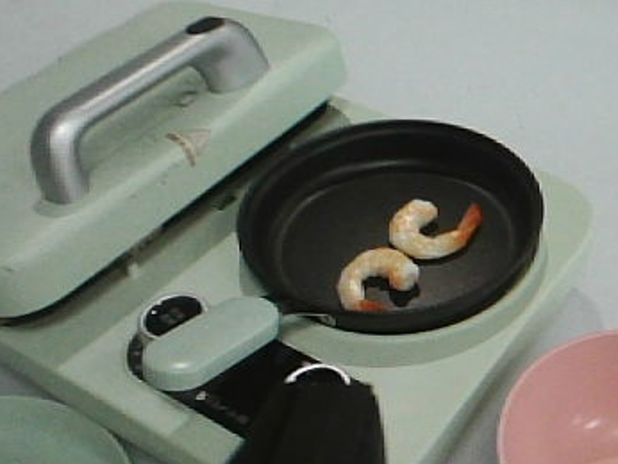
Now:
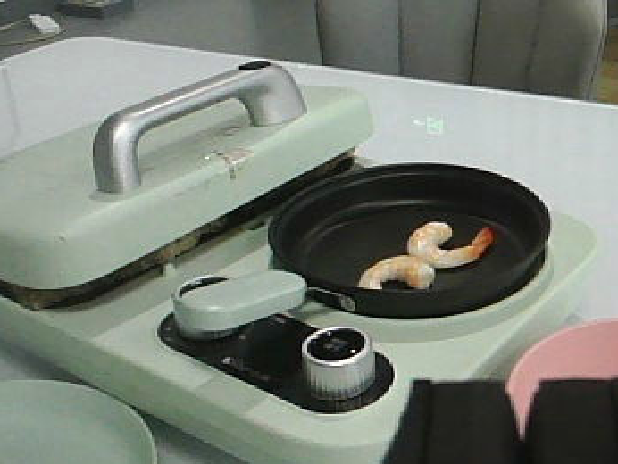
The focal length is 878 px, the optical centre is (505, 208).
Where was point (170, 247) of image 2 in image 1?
[131, 248]
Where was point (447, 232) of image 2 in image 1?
[431, 213]
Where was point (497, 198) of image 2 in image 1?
[485, 163]
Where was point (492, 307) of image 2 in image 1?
[482, 315]
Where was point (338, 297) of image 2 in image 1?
[316, 315]
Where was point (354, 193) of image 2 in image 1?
[329, 157]
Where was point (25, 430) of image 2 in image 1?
[3, 448]
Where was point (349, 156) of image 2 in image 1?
[322, 104]
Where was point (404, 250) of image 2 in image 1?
[386, 238]
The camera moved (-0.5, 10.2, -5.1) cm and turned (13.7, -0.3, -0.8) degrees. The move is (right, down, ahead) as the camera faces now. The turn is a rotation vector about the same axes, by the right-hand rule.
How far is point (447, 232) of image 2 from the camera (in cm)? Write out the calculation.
Same point in image 1: (431, 213)
Lens distortion: small
With the camera's turn undone = (431, 213) rotated by (-13.7, 0.3, 0.8) degrees = (432, 426)
Parallax in y = 426 − 232 = 194 px
Pixels from centre = 426 − 208 = 218 px
Depth = (focal length × move down − pixels from centre × move ahead) / parallax = (878 × 10.2 − 218 × (-5.1)) / 194 = (8955.6 − (-1111.8)) / 194 = 10067.4 / 194 = 51.9 cm
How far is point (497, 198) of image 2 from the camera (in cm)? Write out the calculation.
Same point in image 1: (485, 163)
Lens distortion: small
With the camera's turn undone = (485, 163) rotated by (-13.7, 0.3, 0.8) degrees = (488, 375)
Parallax in y = 375 − 198 = 177 px
Pixels from centre = 375 − 208 = 167 px
Depth = (focal length × move down − pixels from centre × move ahead) / parallax = (878 × 10.2 − 167 × (-5.1)) / 177 = (8955.6 − (-851.7)) / 177 = 9807.3 / 177 = 55.4 cm
